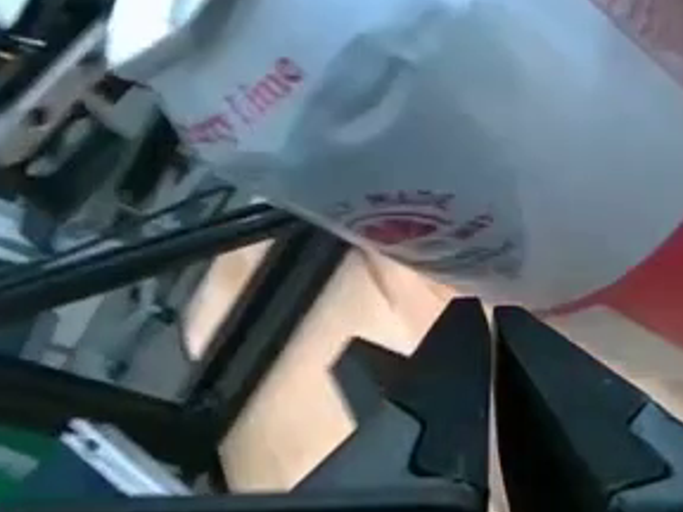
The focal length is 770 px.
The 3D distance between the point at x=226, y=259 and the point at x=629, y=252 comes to 60.9 centimeters.
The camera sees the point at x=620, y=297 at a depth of 11.7 centimeters.
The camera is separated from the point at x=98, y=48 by 20.8 centimeters.
